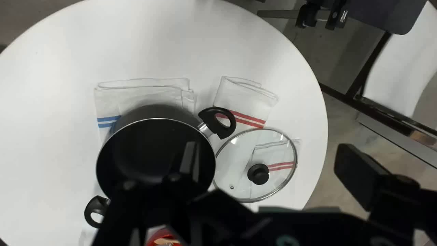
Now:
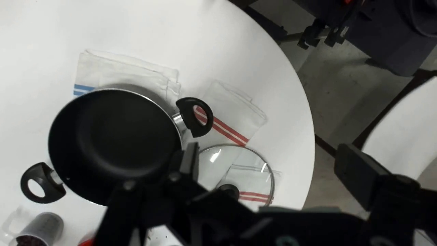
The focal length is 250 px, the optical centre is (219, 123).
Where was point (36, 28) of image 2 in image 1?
[46, 78]
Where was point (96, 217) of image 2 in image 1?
hidden
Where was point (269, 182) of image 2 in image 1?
[291, 151]
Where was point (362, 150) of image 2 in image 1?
[365, 88]
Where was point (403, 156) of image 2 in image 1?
[404, 82]
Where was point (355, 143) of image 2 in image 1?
[357, 82]
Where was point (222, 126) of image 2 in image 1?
[239, 116]
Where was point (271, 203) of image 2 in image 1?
[296, 168]
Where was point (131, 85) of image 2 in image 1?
[149, 107]
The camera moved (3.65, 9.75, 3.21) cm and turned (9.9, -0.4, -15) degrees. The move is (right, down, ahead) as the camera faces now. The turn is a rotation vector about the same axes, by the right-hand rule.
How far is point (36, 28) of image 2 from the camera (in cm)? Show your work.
In image 1: (46, 78)
Lens distortion: small
Without the rotation = (46, 78) rotated by (-9.9, 0.4, 15) degrees = (65, 80)
Parallax in y = 80 - 28 = 52 px
Pixels from centre = 80 - 123 = -43 px
Depth = (focal length * move down - pixels from centre * move ahead) / parallax = (250 * 9.75 - (-43) * 3.21) / 52 = (2437.5 - (-138.03)) / 52 = 2575.53 / 52 = 49.5 cm
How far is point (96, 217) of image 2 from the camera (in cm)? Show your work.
In image 1: hidden, so can't triangulate
Depth: about 64.0 cm
